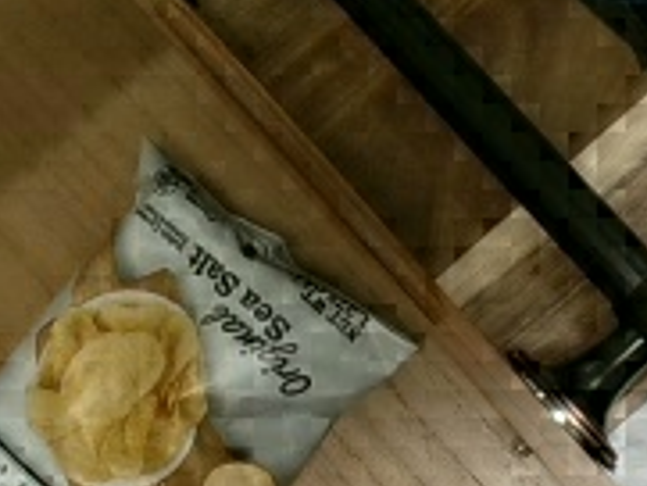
Prompt: In this picture, how far from the camera is pixel (41, 287), in inches? No need to be exact. Digits only.
Response: 18

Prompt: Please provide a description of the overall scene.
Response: A pale bag of Original Sea Salt chips, with a picture of chips on its front, lies on a light brown wooden surface. Beyond the edge of that surface, a dark bar or pole with a flared end runs diagonally across the right side, with brown wood-patterned areas behind it.

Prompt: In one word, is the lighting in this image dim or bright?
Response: Dim

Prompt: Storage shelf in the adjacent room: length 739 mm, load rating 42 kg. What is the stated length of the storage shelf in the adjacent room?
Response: 739 mm

